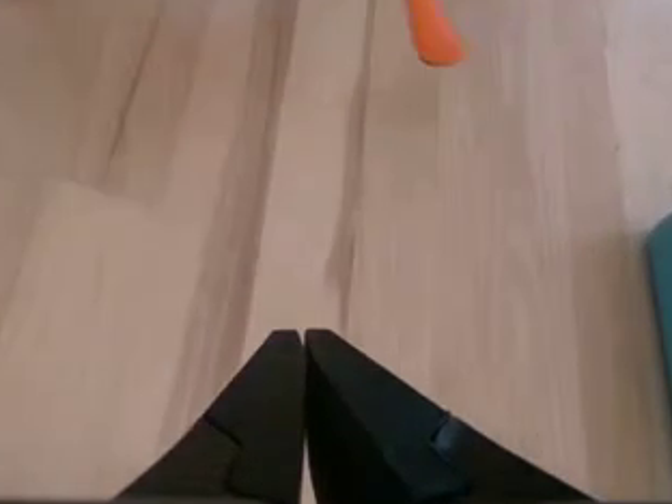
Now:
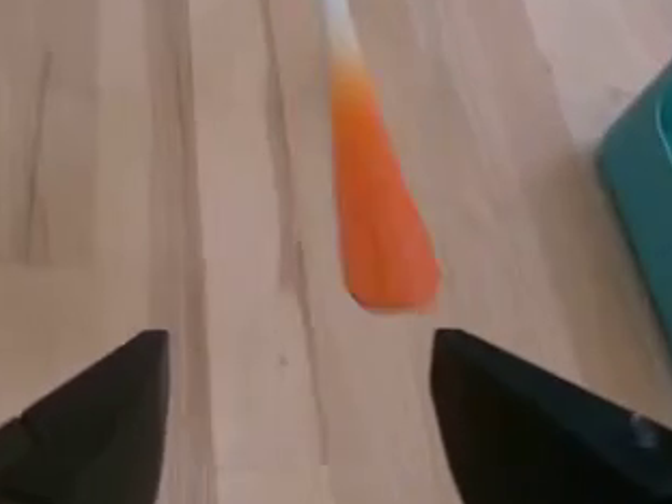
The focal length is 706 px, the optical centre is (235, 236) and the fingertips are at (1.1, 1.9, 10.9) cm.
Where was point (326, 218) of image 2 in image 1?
[383, 235]
